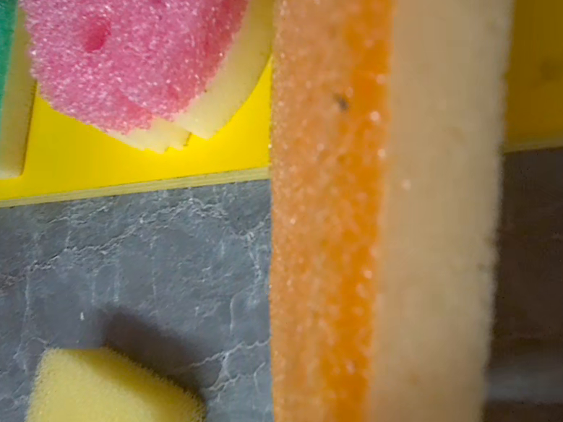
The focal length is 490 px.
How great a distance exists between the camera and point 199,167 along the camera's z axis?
0.19m

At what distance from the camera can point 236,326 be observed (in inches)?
7.31

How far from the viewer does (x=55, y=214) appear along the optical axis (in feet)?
0.86

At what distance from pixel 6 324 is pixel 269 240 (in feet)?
0.57

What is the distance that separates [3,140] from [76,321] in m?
0.09

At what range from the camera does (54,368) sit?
0.20m

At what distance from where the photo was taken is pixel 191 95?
172 millimetres

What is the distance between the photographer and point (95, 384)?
18.6cm

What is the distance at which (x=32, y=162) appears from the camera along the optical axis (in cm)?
25.9

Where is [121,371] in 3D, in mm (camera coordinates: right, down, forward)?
(-60, 58, 190)

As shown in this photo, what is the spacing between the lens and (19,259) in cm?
27.4

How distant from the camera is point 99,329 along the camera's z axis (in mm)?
229

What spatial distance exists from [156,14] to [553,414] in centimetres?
16.3

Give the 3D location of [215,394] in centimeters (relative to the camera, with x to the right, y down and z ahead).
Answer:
(-2.4, 6.6, 18.6)

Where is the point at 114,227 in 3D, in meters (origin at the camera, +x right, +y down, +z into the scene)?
(-0.077, 0.008, 0.235)
